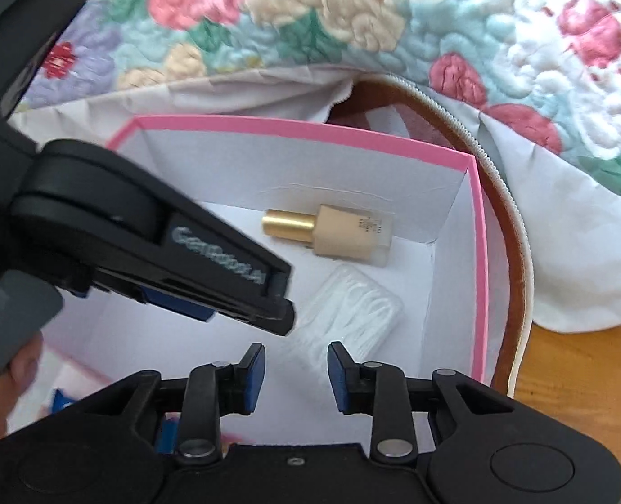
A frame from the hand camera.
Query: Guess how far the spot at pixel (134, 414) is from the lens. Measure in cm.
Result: 6.0 centimeters.
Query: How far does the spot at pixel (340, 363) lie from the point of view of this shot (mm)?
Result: 110 millimeters.
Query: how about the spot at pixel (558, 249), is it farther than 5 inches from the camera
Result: Yes.
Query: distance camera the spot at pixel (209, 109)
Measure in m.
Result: 0.308 meters.
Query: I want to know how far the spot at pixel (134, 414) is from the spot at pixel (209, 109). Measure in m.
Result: 0.313 meters.
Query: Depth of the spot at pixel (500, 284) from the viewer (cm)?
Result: 24.2 centimeters.
